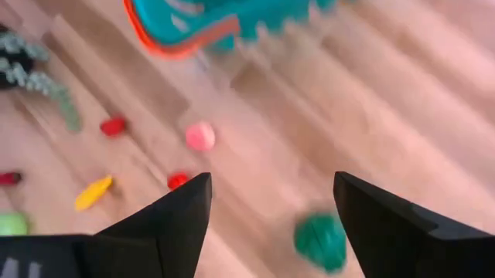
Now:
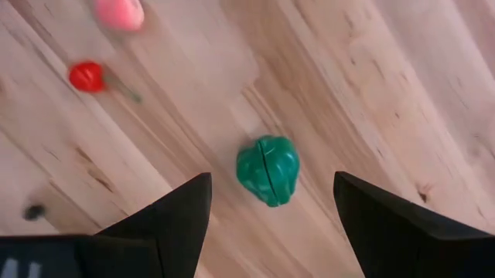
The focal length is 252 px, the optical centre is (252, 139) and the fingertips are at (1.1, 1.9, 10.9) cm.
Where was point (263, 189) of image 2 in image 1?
[318, 257]
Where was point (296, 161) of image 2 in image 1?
[342, 232]
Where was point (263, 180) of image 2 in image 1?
[316, 250]
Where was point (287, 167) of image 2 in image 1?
[335, 238]
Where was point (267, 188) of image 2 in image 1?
[321, 256]
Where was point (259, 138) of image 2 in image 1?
[309, 216]
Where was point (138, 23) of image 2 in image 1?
[210, 144]
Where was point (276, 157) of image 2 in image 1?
[325, 231]
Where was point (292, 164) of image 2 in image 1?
[339, 234]
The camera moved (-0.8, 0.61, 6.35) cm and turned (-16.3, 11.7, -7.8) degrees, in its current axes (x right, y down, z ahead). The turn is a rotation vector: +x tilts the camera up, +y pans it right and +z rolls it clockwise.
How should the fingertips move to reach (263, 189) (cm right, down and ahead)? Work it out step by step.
Match in image 1: (318, 257)
Lens distortion: small
Without the rotation = (318, 257) rotated by (16.3, -11.7, 7.8) degrees = (252, 180)
Disparity in x = 252 - 263 = -11 px
Pixels from centre = 252 - 252 = 0 px
Depth = (focal length * move right - pixels from centre * move ahead) / disparity = (252 * (-0.8) - 0 * 6.35) / (-11) = (-201.6 - 0) / (-11) = -201.6 / (-11) = 18.3 cm
Right of the camera = (x - centre x) * depth / focal length = (263 - 252) * 18.3 / 252 = 0.8 cm
Down from the camera = (y - centre y) * depth / focal length = (189 - 139) * 18.3 / 252 = 3.6 cm
Offset = (right, down, depth) - fingertips = (0.8, 3.6, 18.3) - (1.1, 1.9, 10.9) = (-0.3, 1.7, 7.4) cm
If I closed now, would that point be between the fingertips? no
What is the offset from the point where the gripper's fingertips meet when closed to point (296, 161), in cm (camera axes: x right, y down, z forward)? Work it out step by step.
Match in image 1: (342, 232)
Lens distortion: small
Without the rotation = (342, 232) rotated by (16.3, -11.7, 7.8) degrees = (276, 161)
Disparity in x = 276 - 296 = -20 px
Pixels from centre = 276 - 252 = 24 px
Depth = (focal length * move right - pixels from centre * move ahead) / disparity = (252 * (-0.8) - 24 * 6.35) / (-20) = (-201.6 - 152.4) / (-20) = -354 / (-20) = 17.7 cm
Right of the camera = (x - centre x) * depth / focal length = (296 - 252) * 17.7 / 252 = 3.1 cm
Down from the camera = (y - centre y) * depth / focal length = (161 - 139) * 17.7 / 252 = 1.5 cm
Offset = (right, down, depth) - fingertips = (3.1, 1.5, 17.7) - (1.1, 1.9, 10.9) = (2.0, -0.4, 6.8) cm
If I closed now, would that point be between the fingertips? no
